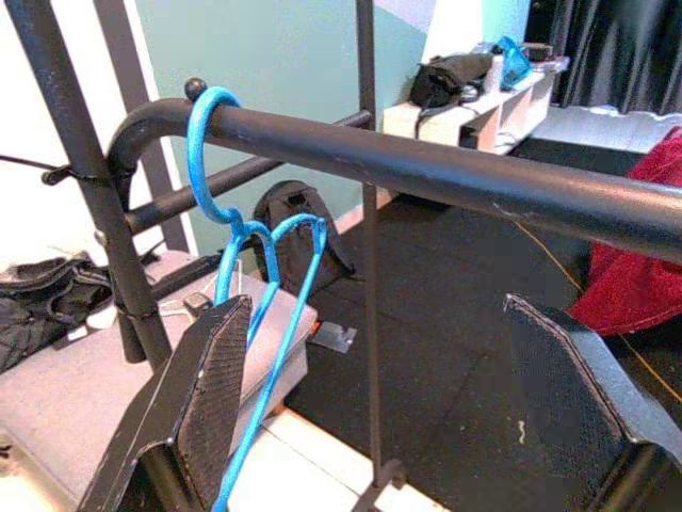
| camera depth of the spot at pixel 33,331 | 857 mm. |
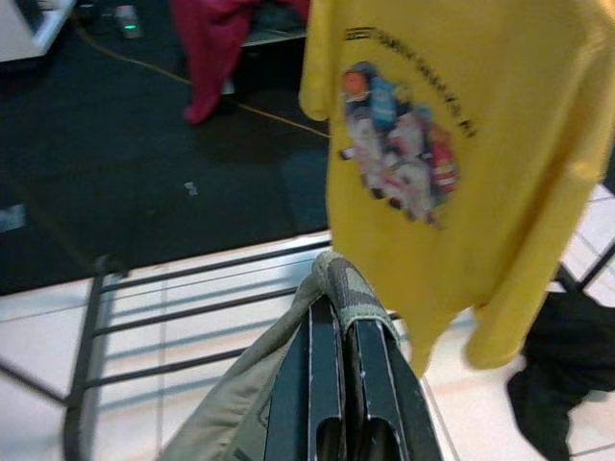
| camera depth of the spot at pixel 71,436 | 677 mm. |
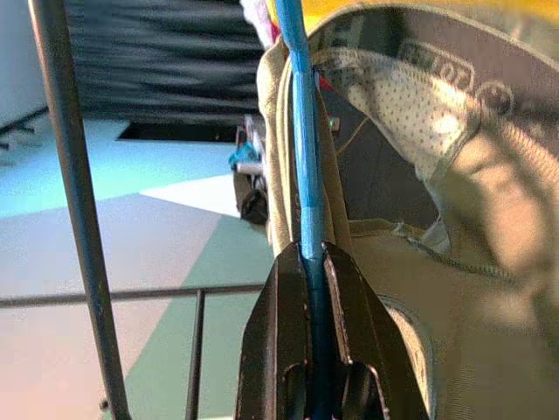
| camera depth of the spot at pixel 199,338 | 747 mm. |
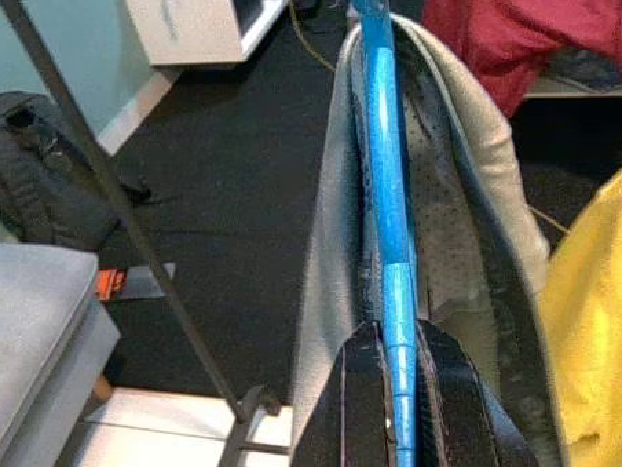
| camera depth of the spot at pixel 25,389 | 796 mm. |
